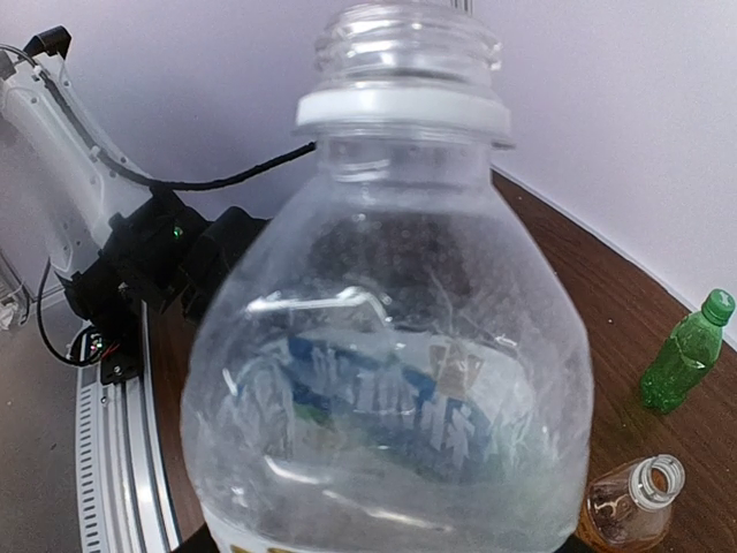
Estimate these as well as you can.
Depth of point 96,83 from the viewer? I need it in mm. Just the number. 451
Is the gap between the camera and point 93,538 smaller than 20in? Yes
